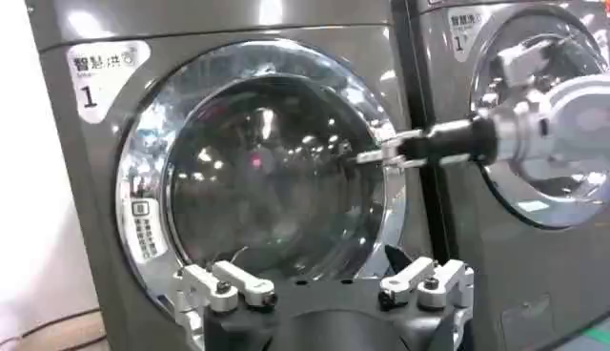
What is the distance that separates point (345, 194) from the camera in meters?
0.658

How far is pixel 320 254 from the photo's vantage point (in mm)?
635

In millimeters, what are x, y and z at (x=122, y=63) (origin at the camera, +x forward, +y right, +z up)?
(515, -303, 192)

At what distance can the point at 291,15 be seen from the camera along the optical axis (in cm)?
62.5

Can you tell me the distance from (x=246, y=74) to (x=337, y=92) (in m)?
0.183

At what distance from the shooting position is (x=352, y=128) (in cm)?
65.3

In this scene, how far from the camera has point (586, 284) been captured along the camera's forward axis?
0.851 m

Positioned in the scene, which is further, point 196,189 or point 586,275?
point 586,275

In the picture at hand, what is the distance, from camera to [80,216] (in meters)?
0.496

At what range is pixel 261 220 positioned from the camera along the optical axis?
1.965ft

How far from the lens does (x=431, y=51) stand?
74.6 centimetres

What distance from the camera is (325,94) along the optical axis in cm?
62.5

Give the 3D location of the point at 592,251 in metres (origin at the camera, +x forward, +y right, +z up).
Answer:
(0.861, 0.789, -0.197)

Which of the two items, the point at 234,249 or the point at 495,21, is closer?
the point at 234,249

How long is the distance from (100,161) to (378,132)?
514 mm

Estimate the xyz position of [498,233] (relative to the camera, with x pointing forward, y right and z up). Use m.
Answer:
(0.743, 0.459, -0.127)

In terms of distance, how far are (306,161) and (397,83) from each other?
0.962 ft

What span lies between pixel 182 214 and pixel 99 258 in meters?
0.140

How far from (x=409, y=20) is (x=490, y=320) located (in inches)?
28.76

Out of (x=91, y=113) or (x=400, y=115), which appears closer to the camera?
(x=91, y=113)

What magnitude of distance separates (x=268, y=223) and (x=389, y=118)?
1.137ft
